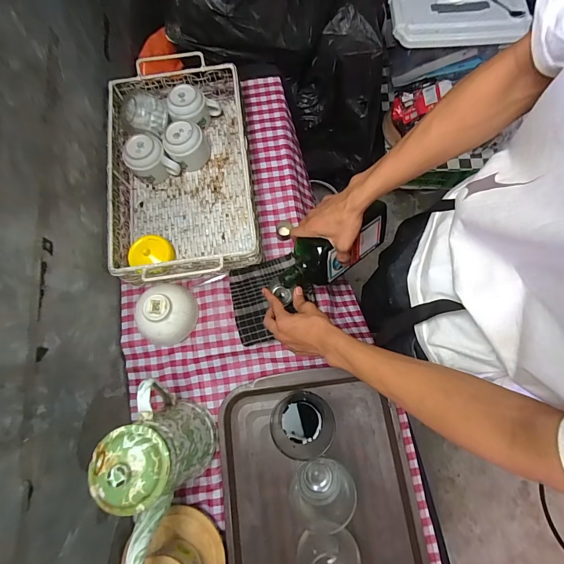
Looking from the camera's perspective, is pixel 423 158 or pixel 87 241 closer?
pixel 423 158

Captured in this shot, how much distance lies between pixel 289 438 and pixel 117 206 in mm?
502

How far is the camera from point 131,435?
40.1 centimetres

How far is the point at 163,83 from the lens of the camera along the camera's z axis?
66.2 cm

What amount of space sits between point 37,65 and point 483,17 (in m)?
1.16

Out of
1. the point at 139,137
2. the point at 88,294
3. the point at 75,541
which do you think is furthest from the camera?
the point at 139,137

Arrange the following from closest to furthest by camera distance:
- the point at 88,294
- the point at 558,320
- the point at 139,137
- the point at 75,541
the point at 558,320, the point at 75,541, the point at 88,294, the point at 139,137

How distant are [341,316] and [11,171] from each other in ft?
1.77

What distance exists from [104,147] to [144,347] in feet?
1.25

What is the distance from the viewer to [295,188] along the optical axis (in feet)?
2.18

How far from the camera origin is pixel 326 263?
535 millimetres

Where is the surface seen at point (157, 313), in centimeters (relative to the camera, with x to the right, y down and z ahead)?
(-20.6, 5.2, 54.6)

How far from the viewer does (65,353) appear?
44.8 centimetres

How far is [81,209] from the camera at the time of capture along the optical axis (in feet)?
1.75

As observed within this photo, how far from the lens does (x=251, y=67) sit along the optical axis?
2.458ft

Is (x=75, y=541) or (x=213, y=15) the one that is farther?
(x=213, y=15)

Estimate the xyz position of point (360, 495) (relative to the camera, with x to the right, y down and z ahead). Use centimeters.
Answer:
(12.8, 34.7, 53.6)

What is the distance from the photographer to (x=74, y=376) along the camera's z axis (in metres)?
0.46

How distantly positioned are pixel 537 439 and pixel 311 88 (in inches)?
34.14

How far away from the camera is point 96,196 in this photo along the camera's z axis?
0.58 meters

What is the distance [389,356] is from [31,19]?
2.224ft

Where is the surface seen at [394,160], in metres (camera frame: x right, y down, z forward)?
(0.145, -0.156, 0.424)

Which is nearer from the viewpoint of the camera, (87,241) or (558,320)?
(558,320)
